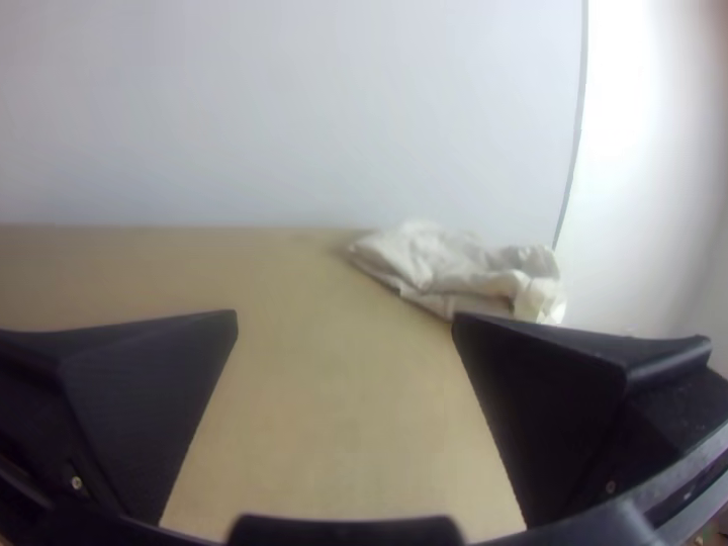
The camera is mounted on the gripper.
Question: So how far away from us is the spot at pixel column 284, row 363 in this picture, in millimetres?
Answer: 315 mm.

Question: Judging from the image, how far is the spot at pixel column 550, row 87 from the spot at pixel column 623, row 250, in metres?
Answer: 0.552 m.

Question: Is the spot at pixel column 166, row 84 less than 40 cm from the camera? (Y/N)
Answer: N.

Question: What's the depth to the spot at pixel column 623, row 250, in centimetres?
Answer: 82.5 cm.

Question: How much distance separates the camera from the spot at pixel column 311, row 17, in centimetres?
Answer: 49.9 cm.

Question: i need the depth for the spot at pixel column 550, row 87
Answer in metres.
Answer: 0.592 m.

